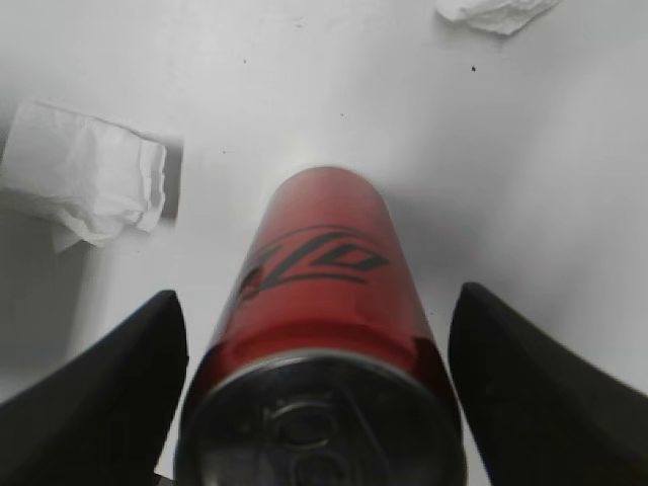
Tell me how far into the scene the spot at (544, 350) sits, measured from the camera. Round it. ~9 cm
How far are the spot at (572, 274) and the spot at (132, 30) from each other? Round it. ~22 cm
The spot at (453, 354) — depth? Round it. ~12 cm
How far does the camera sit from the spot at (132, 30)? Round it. ~20 cm
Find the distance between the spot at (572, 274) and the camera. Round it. ~23 cm
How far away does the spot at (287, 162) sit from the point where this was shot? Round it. ~21 cm
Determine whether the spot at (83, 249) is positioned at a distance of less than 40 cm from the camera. Yes
